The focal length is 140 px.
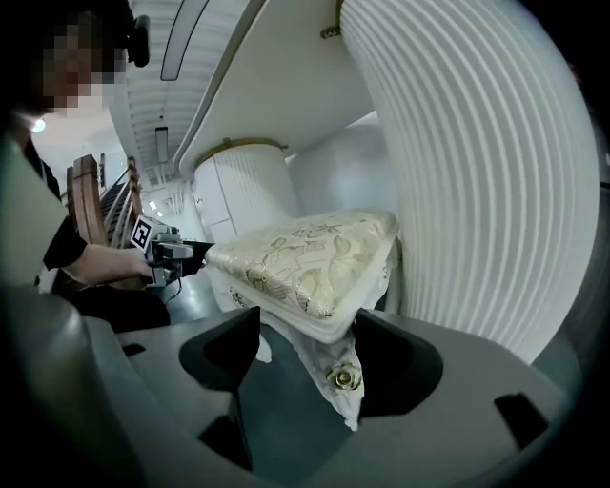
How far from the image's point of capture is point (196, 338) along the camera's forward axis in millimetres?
43

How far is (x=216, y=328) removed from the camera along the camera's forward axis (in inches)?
2.06

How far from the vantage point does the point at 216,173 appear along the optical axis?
16.00 inches
